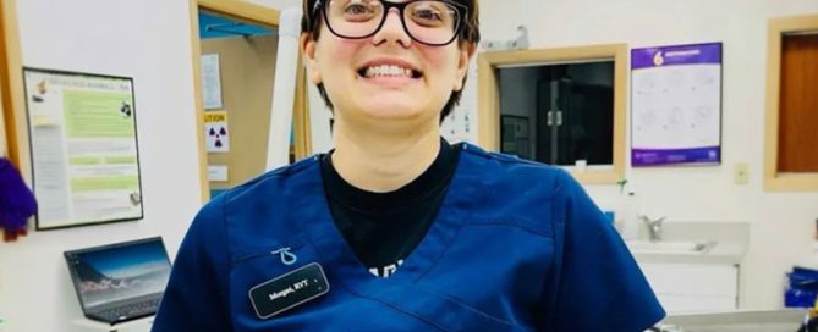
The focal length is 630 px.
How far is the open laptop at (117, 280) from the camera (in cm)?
207.4
